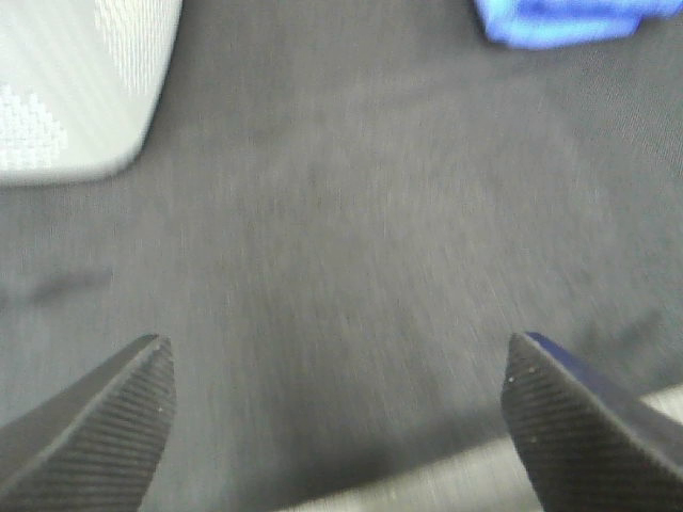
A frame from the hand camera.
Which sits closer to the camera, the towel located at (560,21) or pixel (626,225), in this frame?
pixel (626,225)
